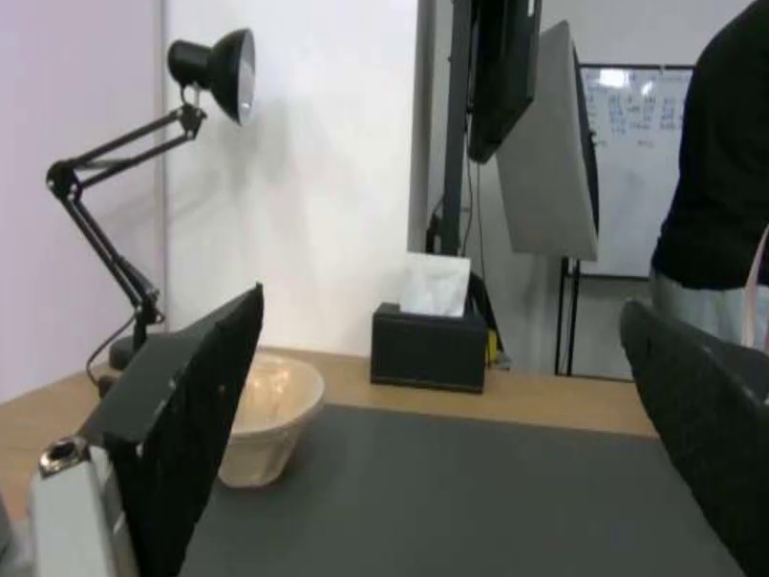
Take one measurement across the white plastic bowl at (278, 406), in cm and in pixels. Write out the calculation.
Physical size ≈ 16.2 cm
Edges: (252, 487), (294, 361)
Size in pixels = √((294 − 252)² + (487 − 361)²) = 133 px
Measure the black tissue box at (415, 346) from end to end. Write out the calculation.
Physical size ≈ 19.6 cm
Edges: (371, 342), (485, 353)
Size in pixels = √((485 − 371)² + (353 − 342)²) = 115 px
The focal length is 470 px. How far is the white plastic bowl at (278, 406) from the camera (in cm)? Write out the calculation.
Distance from the camera = focal length × physical size / size in pixels = 470 × 16.2 / 133 = 57.2 cm
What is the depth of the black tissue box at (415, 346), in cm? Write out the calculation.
Distance from the camera = focal length × physical size / size in pixels = 470 × 19.6 / 115 = 80.1 cm
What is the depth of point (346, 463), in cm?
53.6
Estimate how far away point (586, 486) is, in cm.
52.4
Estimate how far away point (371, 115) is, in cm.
93.4
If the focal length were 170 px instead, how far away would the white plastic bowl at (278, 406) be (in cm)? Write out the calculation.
Distance from the camera = focal length × physical size / size in pixels = 170 × 16.2 / 133 = 20.7 cm
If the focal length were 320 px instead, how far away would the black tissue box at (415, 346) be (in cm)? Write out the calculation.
Distance from the camera = focal length × physical size / size in pixels = 320 × 19.6 / 115 = 54.5 cm
